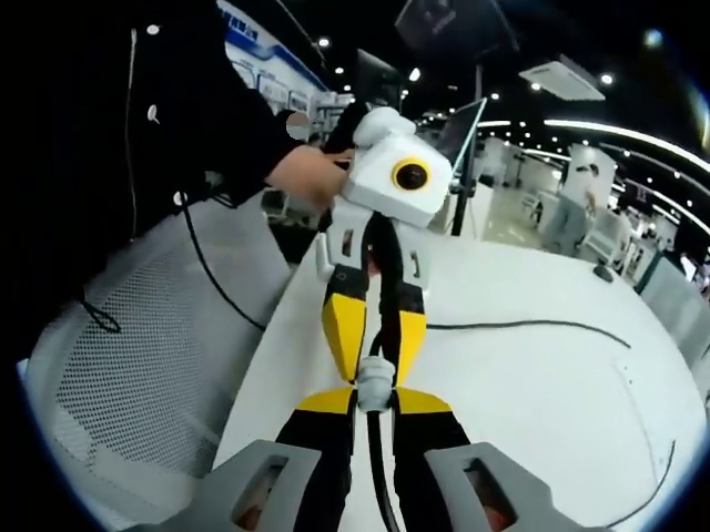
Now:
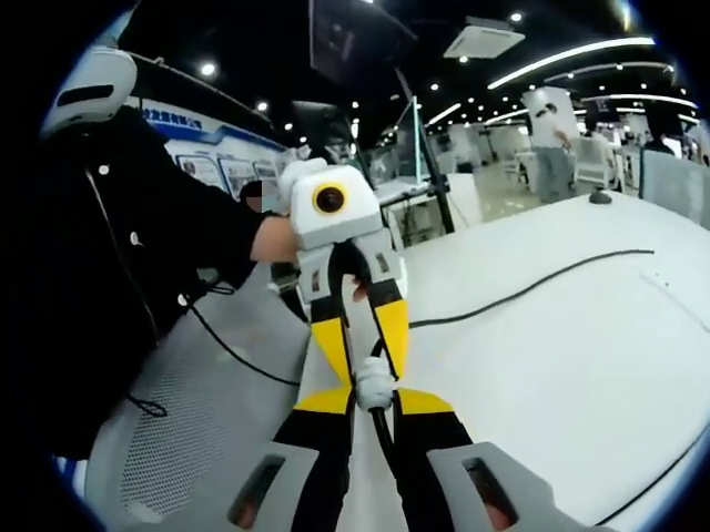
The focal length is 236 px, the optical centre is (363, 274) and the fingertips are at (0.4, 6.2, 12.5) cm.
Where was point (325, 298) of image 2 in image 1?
[354, 270]
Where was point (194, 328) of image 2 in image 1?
[178, 232]
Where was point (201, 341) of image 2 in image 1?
[179, 248]
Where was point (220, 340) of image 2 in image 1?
[200, 253]
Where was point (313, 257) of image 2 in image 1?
[351, 213]
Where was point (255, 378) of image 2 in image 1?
[221, 305]
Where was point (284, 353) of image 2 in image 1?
[259, 288]
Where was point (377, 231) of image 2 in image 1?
[421, 228]
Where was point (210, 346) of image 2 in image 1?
[186, 256]
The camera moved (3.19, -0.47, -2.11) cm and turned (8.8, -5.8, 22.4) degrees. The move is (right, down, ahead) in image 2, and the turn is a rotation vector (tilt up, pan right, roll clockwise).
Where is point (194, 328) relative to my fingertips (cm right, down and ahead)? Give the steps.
In image 1: (178, 232)
Lens distortion: too large to triangulate
Depth ≈ 22.8 cm
Right of the camera ≈ -20.5 cm
Down from the camera ≈ 6.6 cm
From the fingertips = (right, down, depth) − fingertips = (-20.5, 6.6, 22.8) − (0.4, 6.2, 12.5) = (-20.9, 0.4, 10.3) cm
If I closed now, would that point be between the fingertips? no
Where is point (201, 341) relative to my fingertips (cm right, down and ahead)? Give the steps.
In image 1: (179, 248)
Lens distortion: large, but it mostly cancels out here
Without the rotation = (179, 248) rotated by (-8.8, 5.8, -22.4) degrees = (222, 348)
Disparity in x = 222 − 201 = 21 px
Pixels from centre = 222 − 363 = -141 px
Depth = (focal length × move right − pixels from centre × move ahead) / disparity = (236 × 3.19 − (-141) × (-2.11)) / 21 = (752.84 − 297.51) / 21 = 455.33 / 21 = 21.7 cm
Right of the camera ≈ -18.6 cm
Down from the camera ≈ 7.8 cm
From the fingertips = (right, down, depth) − fingertips = (-18.6, 7.8, 21.7) − (0.4, 6.2, 12.5) = (-19.0, 1.6, 9.2) cm
If I closed now, would that point be between the fingertips? no
